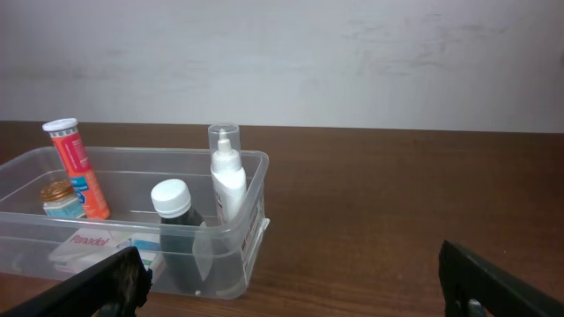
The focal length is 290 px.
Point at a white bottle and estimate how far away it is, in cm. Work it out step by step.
Pixel: (227, 172)
Edge pixels: (212, 178), (244, 173)
Apparent span = sqrt((244 - 212)^2 + (178 - 173)^2) = 32 px
Real span: about 3.2 cm
Distance from the camera = focal length * real span / apparent span = 290 * 3.2 / 32 = 29.0 cm
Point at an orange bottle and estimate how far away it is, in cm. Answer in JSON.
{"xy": [62, 129], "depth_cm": 32.8}
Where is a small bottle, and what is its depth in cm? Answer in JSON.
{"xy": [62, 203], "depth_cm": 36.8}
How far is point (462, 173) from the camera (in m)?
0.433
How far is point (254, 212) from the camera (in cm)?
27.2
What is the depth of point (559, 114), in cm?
51.7
